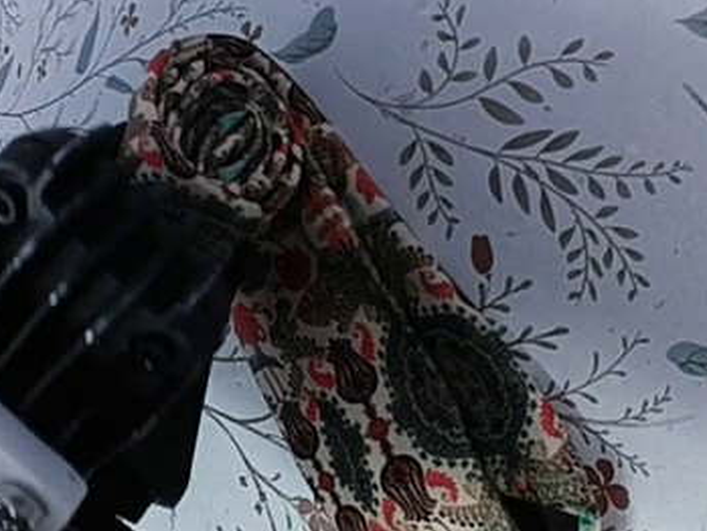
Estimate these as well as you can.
Question: What's the camera's distance to point (389, 90)? Reply in plain English.
Answer: Somewhere near 18 cm.

Question: what depth is point (444, 416) at
Reply in plain English.
Answer: Roughly 16 cm from the viewpoint.

Question: Compare the depth of point (456, 410) and point (697, 157); which is closer to the camera? Reply in plain English.
Answer: Point (697, 157) is nearer.

Question: Please tell me the depth of point (367, 236) as seen from the camera. Reply in plain English.
Answer: Point (367, 236) sits about 18 cm away.

Question: Calculate the distance from point (456, 410) to point (631, 35). Reply in plain English.
Answer: Best guess: 10 cm.

Question: Estimate the distance between the camera and point (631, 35). Reply in plain English.
Answer: It's roughly 14 cm from the lens.

